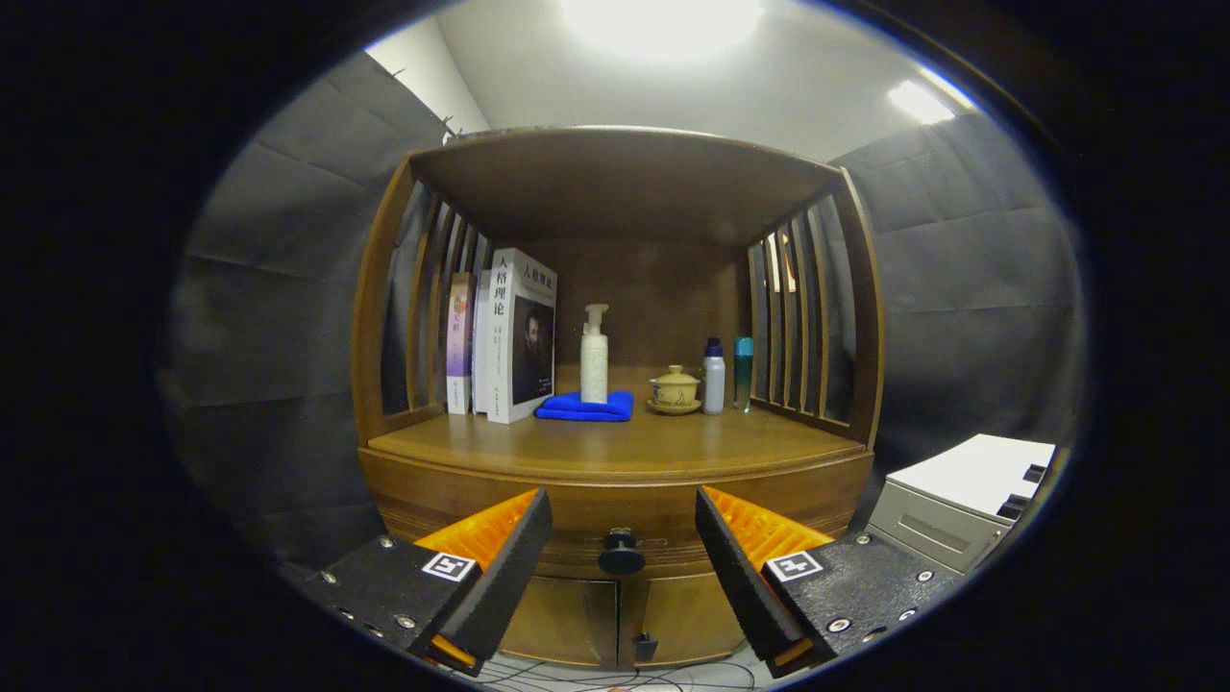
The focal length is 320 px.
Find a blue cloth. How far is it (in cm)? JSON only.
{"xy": [561, 407], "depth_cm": 43.8}
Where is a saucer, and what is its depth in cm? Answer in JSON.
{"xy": [668, 409], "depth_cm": 47.2}
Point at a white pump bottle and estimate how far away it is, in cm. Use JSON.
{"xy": [591, 337], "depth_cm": 49.1}
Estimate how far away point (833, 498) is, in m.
0.24
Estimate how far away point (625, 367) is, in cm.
60.3
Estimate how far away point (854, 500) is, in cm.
24.0
